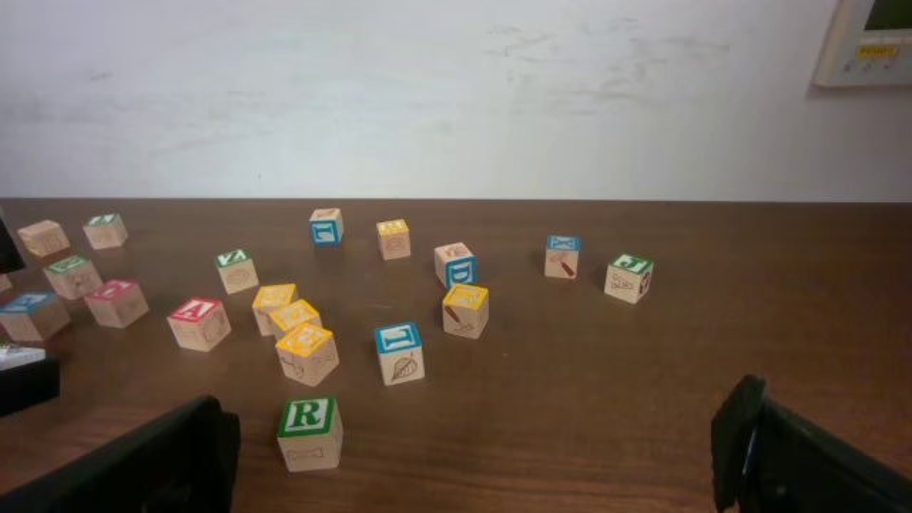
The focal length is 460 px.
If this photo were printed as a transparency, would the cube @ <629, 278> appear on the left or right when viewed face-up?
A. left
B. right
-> B
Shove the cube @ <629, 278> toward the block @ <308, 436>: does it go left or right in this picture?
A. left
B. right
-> A
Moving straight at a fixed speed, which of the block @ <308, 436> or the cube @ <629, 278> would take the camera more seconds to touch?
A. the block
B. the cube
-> B
